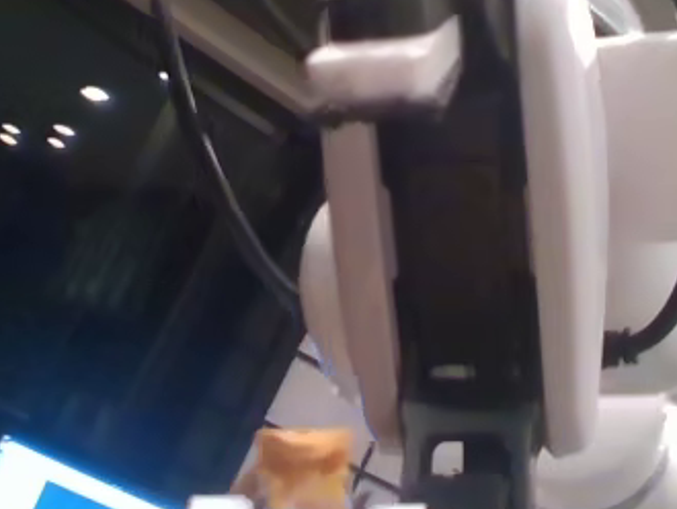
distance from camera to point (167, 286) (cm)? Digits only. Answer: 282.0
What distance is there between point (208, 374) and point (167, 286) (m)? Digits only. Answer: 0.225
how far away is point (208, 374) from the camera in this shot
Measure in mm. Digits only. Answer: 2858
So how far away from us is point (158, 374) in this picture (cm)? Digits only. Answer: 281.1
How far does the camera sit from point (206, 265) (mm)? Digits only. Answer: 2859
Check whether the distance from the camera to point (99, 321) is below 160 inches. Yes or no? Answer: Yes.
